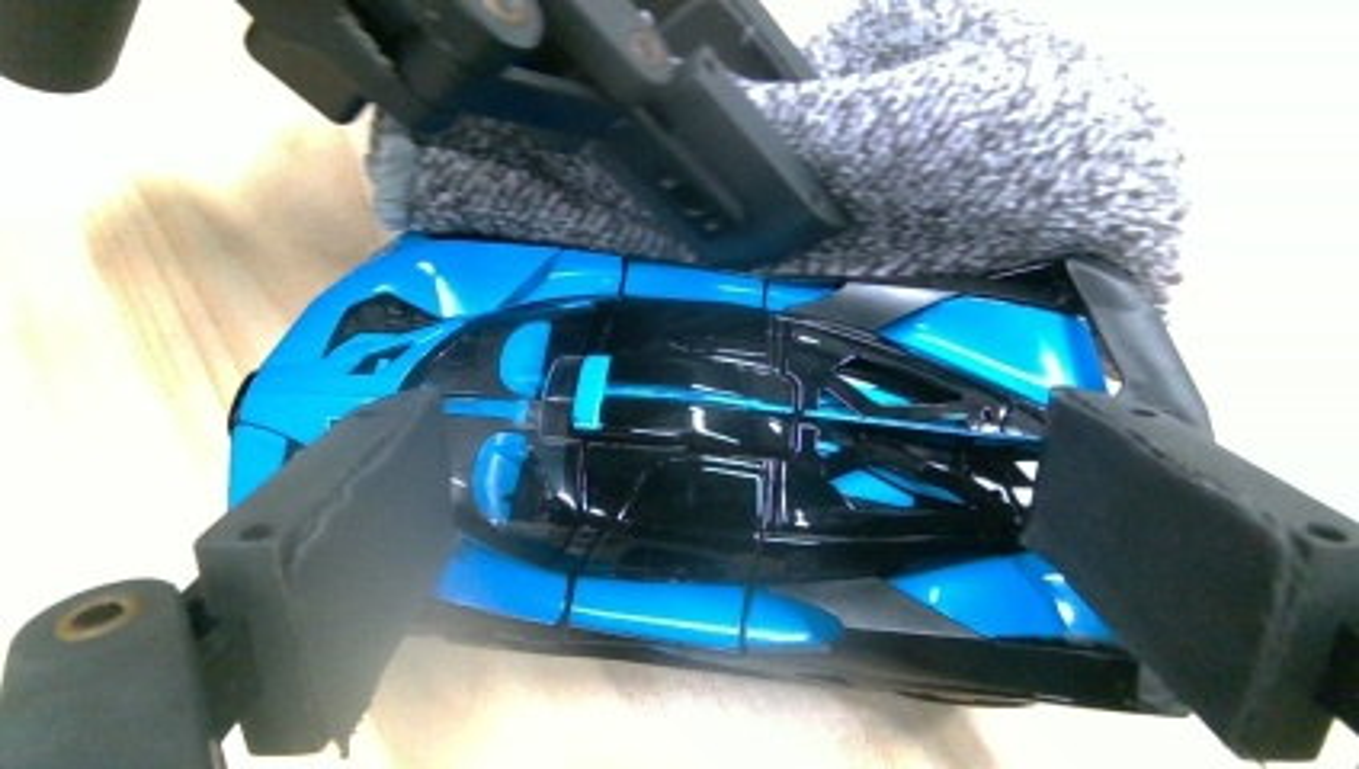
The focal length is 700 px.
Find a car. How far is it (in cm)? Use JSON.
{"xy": [748, 440], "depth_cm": 9.3}
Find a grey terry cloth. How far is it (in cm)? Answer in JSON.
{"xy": [988, 148], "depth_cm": 10.6}
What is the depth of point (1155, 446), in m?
0.065
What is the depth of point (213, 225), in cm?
15.2
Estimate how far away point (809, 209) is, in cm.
10.8
